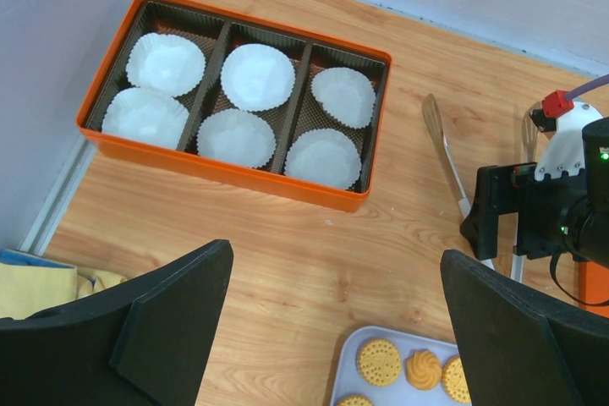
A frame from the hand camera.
With respect to the fingers, the yellow cloth seen at column 22, row 288 is located on the left.
The side offset from the fingertips to the orange box seen at column 225, row 169 works out to 122 millimeters left.
